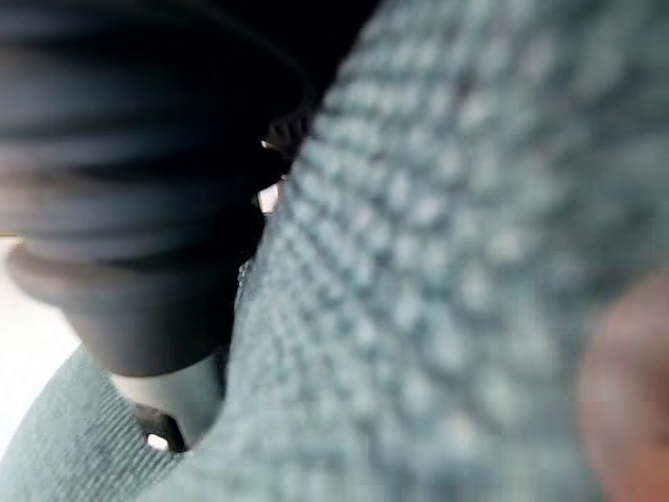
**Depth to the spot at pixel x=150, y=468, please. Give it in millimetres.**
69 mm

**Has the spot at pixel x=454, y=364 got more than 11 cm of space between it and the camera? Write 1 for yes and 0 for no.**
0

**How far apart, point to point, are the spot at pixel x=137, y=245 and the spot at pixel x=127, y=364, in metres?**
0.032 m

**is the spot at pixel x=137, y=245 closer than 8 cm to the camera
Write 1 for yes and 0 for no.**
1

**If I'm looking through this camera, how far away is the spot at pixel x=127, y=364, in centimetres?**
6.8 cm

